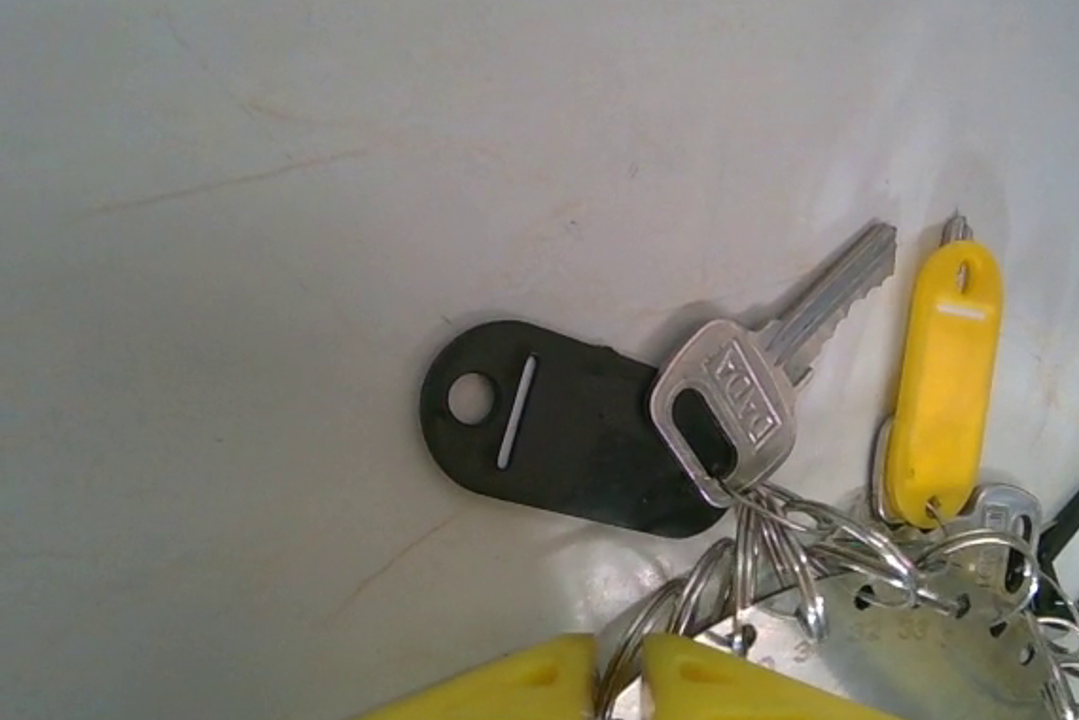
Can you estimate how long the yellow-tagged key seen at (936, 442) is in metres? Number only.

0.050

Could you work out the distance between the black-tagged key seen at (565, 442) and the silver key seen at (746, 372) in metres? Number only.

0.029

